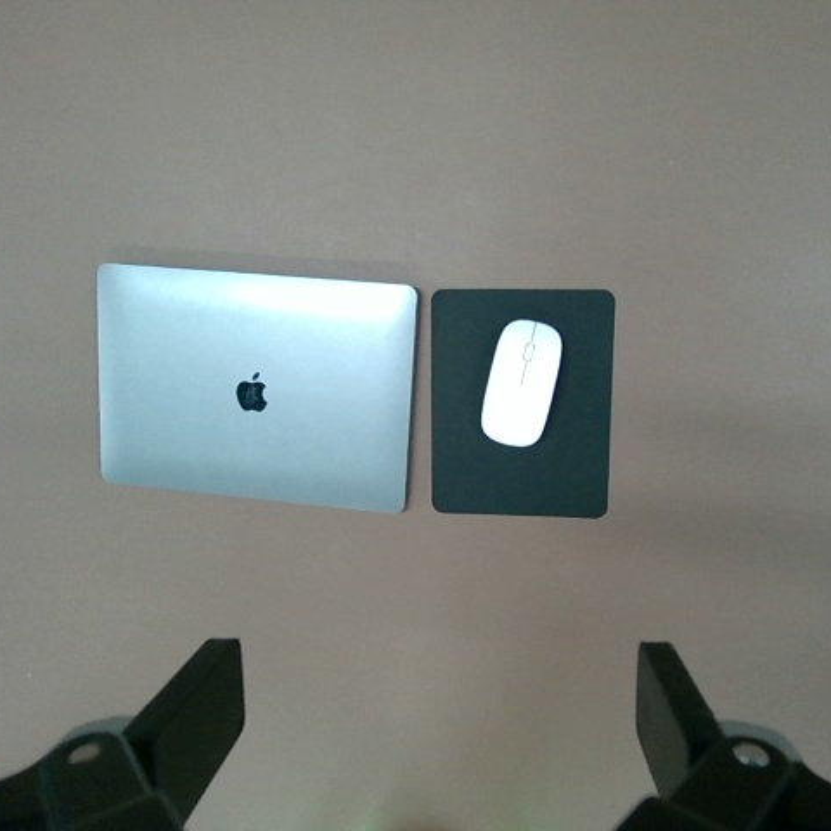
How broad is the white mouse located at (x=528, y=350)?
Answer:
Something like 5.8 centimeters.
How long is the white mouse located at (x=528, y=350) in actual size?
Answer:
Best guess, 11.0 centimeters.
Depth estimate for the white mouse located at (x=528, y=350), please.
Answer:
Around 58.8 centimeters.
